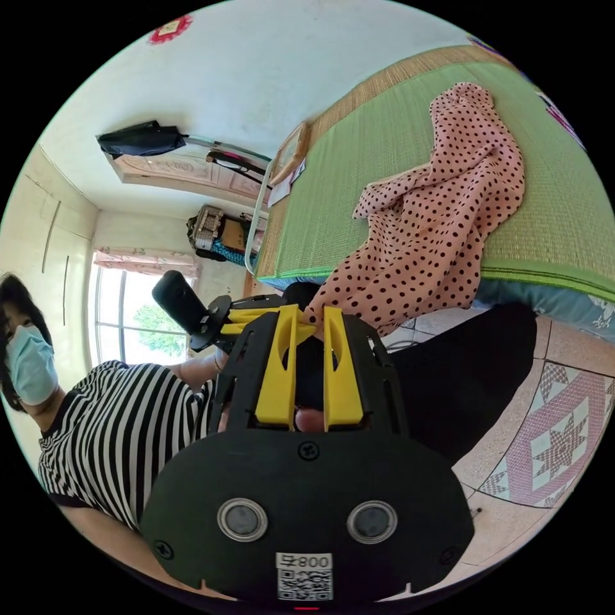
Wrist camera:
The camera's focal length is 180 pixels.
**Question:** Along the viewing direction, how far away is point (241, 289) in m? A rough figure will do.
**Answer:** 3.0

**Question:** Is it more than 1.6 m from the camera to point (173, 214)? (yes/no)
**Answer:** Yes

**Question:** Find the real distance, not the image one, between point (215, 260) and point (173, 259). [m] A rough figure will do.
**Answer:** 0.7

